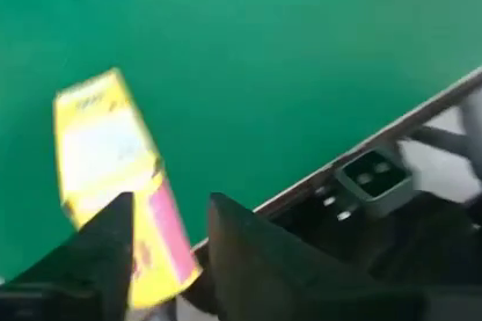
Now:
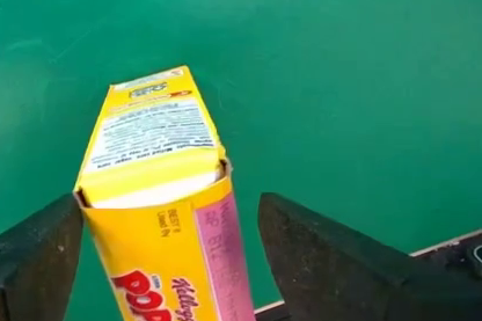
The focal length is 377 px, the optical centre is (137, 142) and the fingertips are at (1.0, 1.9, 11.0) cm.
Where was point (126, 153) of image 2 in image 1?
[92, 163]
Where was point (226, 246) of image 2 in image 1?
[166, 213]
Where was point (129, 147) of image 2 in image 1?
[92, 158]
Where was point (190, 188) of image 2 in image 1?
[137, 186]
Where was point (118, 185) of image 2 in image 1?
[94, 188]
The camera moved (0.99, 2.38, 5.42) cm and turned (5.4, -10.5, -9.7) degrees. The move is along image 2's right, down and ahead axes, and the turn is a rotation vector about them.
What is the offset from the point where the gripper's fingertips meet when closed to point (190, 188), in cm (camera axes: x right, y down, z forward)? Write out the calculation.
In image 1: (137, 186)
Lens distortion: small
With the camera's turn undone = (137, 186) rotated by (-5.4, 10.5, 9.7) degrees = (196, 229)
Disparity in y = 229 − 188 = 41 px
Pixels from centre = 229 − 142 = 87 px
Depth = (focal length × move down − pixels from centre × move ahead) / disparity = (377 × 2.38 − 87 × 5.42) / 41 = (897.26 − 471.54) / 41 = 425.72 / 41 = 10.4 cm
Right of the camera = (x − centre x) × depth / focal length = (190 − 137) × 10.4 / 377 = 1.5 cm
Down from the camera = (y − centre y) × depth / focal length = (188 − 142) × 10.4 / 377 = 1.3 cm
Offset = (right, down, depth) − fingertips = (1.5, 1.3, 10.4) − (1.0, 1.9, 11.0) = (0.5, -0.6, -0.6) cm
Between the fingers? yes
